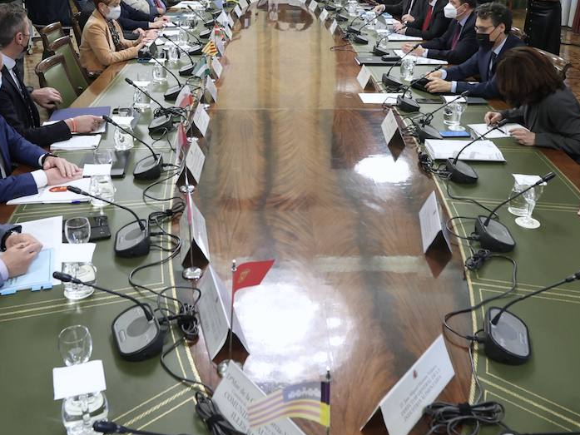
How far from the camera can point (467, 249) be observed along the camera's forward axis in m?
2.02

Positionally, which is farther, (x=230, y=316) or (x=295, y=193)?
(x=295, y=193)

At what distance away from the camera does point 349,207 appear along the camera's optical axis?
2269 millimetres

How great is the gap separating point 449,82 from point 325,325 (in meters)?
2.30

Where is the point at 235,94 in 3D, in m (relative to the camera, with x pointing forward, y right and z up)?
(3.61, -0.29, 0.65)

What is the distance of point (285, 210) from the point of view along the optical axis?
224 centimetres

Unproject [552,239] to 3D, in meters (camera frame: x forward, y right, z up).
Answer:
(2.09, 0.78, -0.06)

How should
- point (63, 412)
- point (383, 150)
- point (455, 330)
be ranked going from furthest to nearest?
point (383, 150), point (455, 330), point (63, 412)

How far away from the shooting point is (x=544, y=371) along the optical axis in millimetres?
1527

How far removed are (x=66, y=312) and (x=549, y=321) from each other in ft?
3.80

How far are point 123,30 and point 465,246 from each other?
4515mm

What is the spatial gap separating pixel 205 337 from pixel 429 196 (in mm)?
852

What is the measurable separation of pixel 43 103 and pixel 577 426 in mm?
2881

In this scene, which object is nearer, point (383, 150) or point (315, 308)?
point (315, 308)

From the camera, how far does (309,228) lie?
212 cm

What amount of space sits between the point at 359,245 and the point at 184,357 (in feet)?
2.25

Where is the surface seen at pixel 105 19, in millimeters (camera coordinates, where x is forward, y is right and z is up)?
(4619, -1261, 1350)

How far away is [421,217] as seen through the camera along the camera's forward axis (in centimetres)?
213

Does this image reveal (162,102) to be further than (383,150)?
Yes

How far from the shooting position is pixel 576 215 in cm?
225

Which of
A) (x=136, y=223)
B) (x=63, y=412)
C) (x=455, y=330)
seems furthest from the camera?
(x=136, y=223)

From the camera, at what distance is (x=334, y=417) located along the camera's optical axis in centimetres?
139

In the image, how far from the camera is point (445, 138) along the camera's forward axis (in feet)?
9.38
